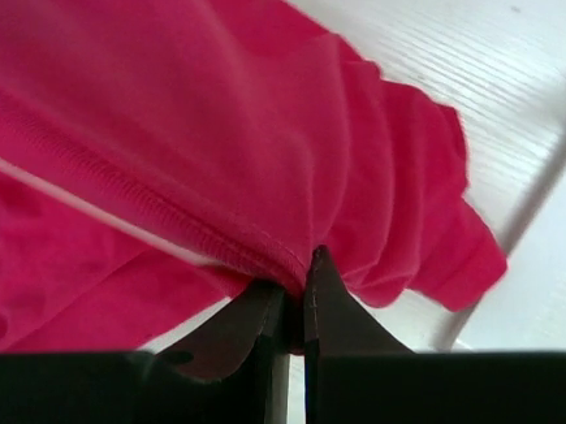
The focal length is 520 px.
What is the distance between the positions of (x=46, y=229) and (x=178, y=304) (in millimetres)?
94

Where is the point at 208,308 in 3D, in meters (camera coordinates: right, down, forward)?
(-0.044, 0.058, 0.315)

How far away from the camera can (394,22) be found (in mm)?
288

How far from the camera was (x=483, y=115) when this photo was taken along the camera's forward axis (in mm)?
283

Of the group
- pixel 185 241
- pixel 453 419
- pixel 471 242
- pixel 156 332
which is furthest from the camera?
pixel 156 332

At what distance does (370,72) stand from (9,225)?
0.763ft

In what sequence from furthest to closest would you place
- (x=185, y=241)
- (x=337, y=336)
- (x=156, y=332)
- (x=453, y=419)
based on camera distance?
(x=156, y=332) > (x=185, y=241) > (x=337, y=336) > (x=453, y=419)

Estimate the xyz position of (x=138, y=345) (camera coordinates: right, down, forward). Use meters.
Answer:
(-0.087, 0.081, 0.322)

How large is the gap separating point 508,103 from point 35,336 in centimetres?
31.4

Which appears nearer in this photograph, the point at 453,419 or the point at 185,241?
the point at 453,419

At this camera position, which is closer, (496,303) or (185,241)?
(185,241)

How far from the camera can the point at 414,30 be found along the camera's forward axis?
0.940 ft

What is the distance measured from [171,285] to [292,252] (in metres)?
0.199

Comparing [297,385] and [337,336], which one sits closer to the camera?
[297,385]

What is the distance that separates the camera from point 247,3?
286mm

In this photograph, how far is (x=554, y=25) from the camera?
0.272 m

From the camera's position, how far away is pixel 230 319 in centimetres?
9.4

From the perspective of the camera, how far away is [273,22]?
0.283 m

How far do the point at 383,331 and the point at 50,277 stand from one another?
0.287 m

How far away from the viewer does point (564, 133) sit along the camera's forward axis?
0.276 meters

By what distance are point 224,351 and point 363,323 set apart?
25 mm

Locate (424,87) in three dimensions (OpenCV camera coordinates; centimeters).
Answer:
(8.2, -7.1, 28.8)

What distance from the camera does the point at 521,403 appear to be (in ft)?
0.101
